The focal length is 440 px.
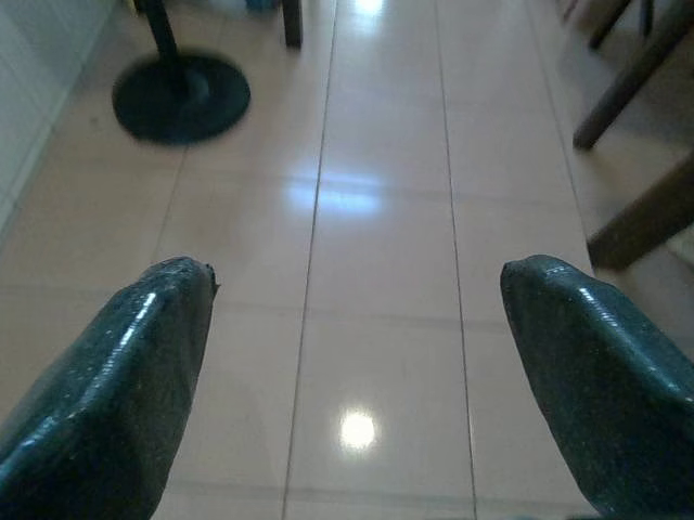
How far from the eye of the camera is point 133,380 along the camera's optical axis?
0.208 feet

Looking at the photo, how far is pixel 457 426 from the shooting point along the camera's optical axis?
0.727 meters

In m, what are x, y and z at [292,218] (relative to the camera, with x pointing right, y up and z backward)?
(-0.109, 0.073, -0.874)

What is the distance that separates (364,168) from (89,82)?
0.647m

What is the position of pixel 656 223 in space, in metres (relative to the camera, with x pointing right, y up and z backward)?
(0.538, 0.055, -0.765)

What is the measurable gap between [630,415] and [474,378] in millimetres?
750

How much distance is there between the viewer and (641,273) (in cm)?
87.9

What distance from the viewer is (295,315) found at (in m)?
0.795

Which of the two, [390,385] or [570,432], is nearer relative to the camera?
[570,432]

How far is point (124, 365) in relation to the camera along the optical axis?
62 mm

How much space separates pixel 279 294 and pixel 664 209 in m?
0.688

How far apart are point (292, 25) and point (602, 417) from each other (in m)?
1.130

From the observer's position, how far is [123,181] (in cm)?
87.8

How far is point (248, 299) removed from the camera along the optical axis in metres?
0.800

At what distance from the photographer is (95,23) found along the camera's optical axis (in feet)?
3.284

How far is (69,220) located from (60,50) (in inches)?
14.11

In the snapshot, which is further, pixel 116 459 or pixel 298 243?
pixel 298 243

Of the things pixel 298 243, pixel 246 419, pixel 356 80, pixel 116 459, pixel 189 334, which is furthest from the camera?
pixel 356 80

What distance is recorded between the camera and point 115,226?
835 millimetres

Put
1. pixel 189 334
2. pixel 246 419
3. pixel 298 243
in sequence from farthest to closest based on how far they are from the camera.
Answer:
pixel 298 243, pixel 246 419, pixel 189 334

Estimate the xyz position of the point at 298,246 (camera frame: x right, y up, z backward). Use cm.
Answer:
(-9.3, 1.6, -84.9)

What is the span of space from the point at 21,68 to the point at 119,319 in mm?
986

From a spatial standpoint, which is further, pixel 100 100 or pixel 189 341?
pixel 100 100
